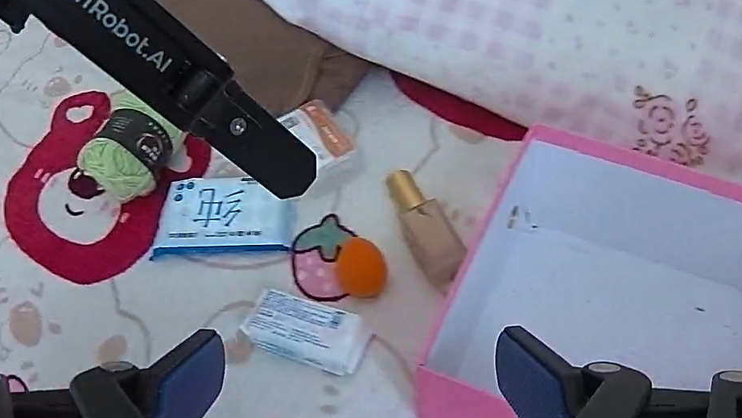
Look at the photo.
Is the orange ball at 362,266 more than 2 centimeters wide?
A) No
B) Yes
B
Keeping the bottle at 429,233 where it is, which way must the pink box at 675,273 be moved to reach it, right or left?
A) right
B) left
B
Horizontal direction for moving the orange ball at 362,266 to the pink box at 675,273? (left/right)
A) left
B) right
B
